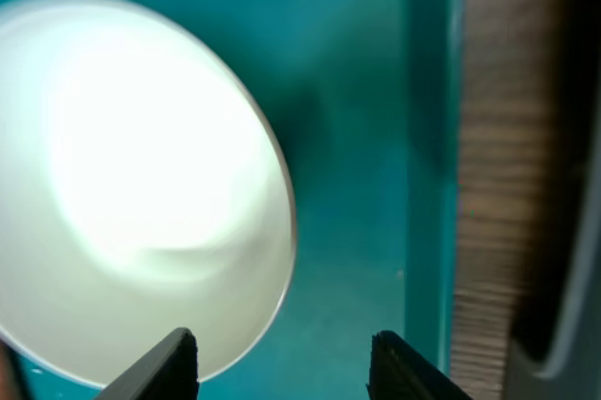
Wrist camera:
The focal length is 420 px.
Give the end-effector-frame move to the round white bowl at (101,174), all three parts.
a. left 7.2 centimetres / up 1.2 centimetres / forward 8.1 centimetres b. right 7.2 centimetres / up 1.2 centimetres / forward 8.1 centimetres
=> a
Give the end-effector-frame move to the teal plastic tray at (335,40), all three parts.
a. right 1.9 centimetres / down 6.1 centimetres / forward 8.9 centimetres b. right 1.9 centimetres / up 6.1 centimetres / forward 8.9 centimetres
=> b
